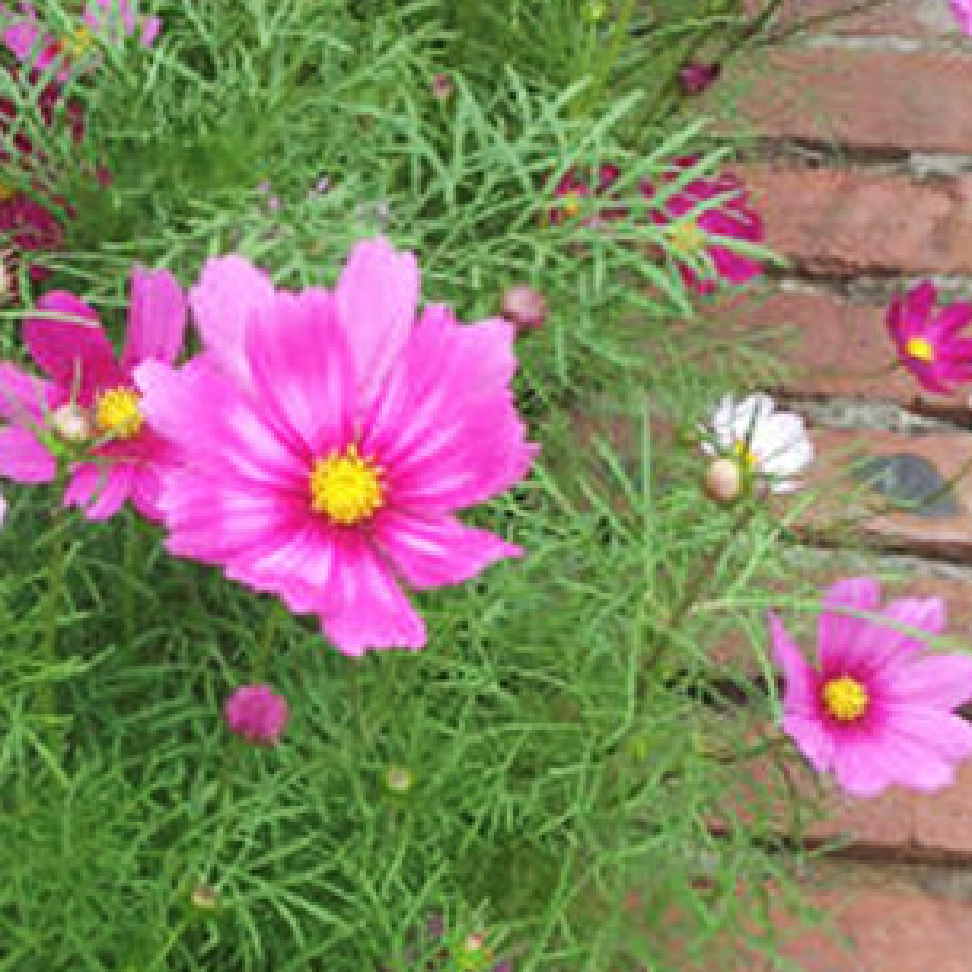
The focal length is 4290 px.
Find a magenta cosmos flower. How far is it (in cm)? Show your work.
Pixel: (336, 441)
Opposite edges: (218, 259), (428, 632)
Size in the image = √((428 - 218)² + (632 - 259)²) = 428 px
Physical size ≈ 10.1 cm
Distance from the camera = focal length × physical size / size in the image = 4290 × 10.1 / 428 = 101.2 cm
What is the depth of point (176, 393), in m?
1.009
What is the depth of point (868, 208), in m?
1.476
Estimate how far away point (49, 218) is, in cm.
127.3
